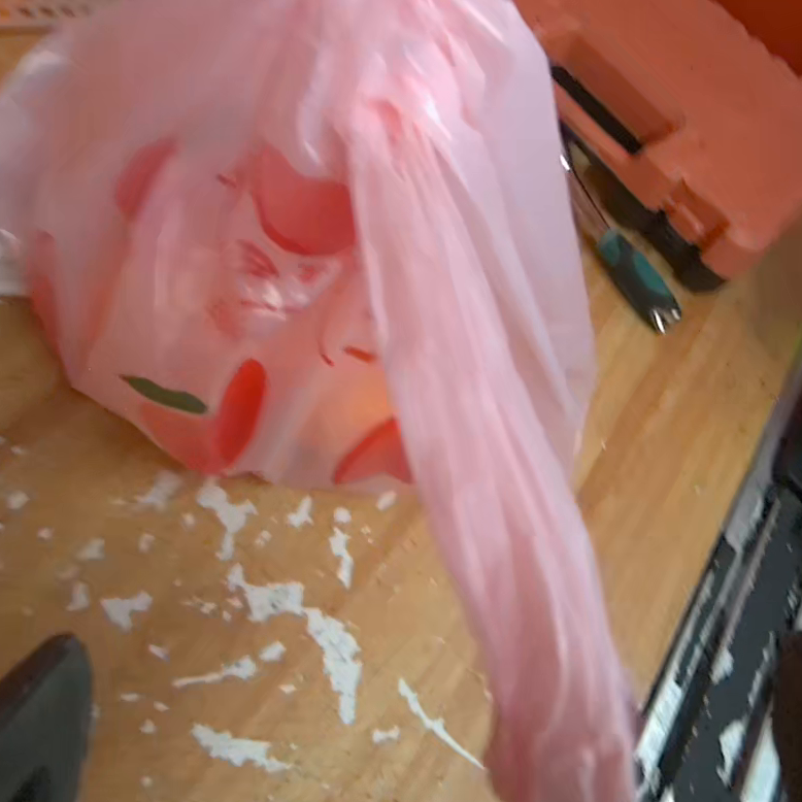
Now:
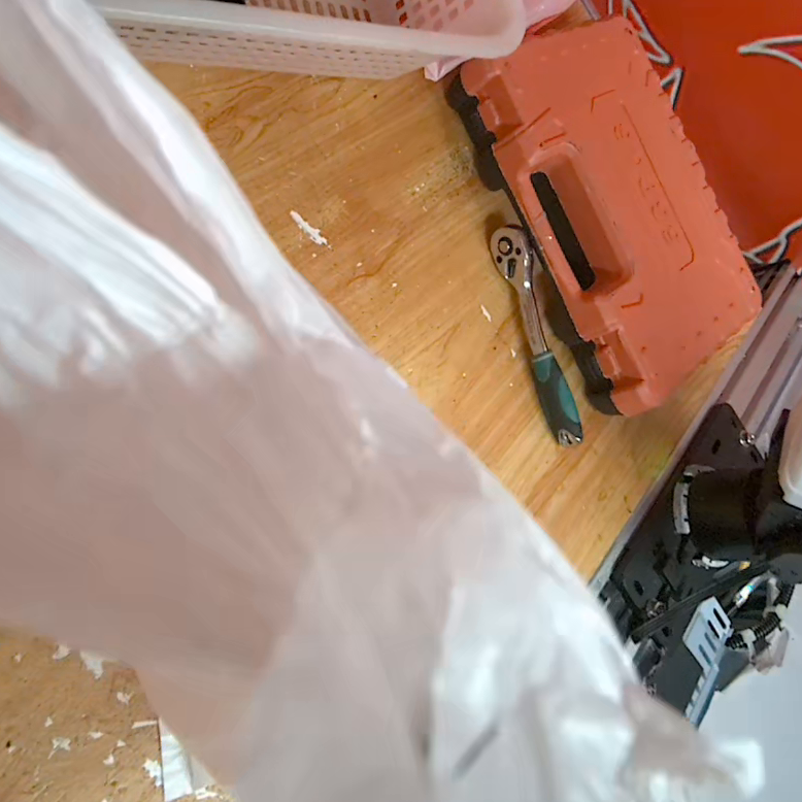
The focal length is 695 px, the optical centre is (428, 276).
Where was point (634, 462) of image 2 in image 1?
[763, 344]
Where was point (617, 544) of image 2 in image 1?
[769, 438]
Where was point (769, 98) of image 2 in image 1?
out of view
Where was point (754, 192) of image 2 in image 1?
out of view
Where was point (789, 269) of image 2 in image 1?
out of view
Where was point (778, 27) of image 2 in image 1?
out of view
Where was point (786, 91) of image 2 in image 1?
out of view
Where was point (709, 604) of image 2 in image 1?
out of view
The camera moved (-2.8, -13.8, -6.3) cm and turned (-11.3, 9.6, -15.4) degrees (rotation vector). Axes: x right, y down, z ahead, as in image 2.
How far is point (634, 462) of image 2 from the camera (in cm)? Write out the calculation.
Same point in image 1: (763, 344)
Lens distortion: small, but non-square pixels can throw off triangulation
Estimated depth ≈ 53.3 cm
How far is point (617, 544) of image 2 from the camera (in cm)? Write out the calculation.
Same point in image 1: (769, 438)
Lens distortion: small, but non-square pixels can throw off triangulation
Estimated depth ≈ 50.5 cm
